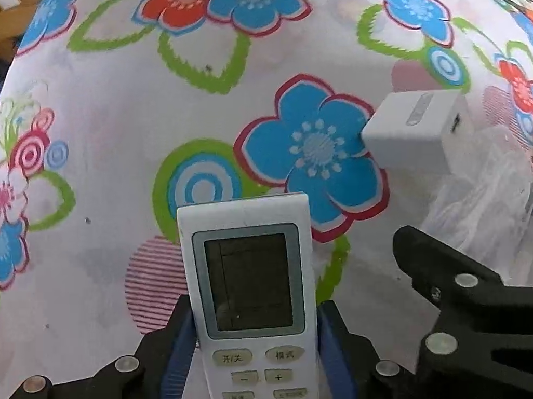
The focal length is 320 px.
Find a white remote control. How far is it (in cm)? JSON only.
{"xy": [246, 252], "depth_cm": 10.5}
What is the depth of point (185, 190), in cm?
15.8
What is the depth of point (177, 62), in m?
0.172
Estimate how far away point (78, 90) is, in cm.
16.4
